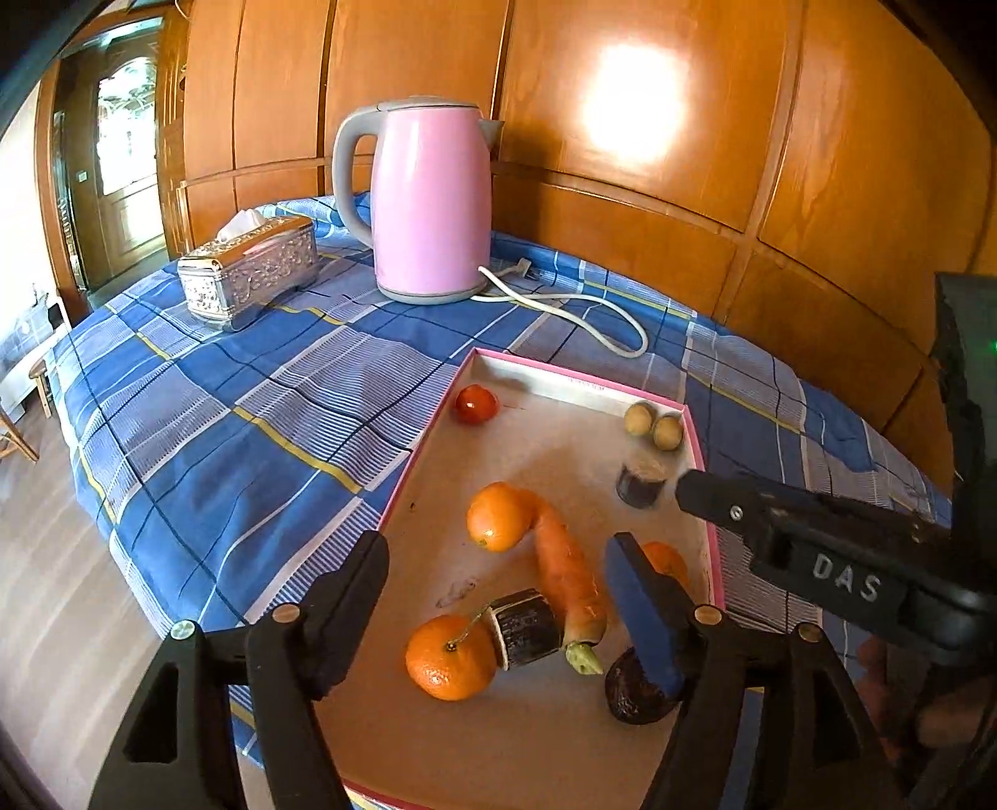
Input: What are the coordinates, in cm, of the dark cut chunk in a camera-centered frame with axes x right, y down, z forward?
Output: [1.2, 8.2, 15.0]
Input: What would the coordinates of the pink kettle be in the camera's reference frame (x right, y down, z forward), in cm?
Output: [-6.9, -24.7, 34.4]
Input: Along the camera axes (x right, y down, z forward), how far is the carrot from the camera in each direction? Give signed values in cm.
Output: [3.5, 6.8, 17.8]
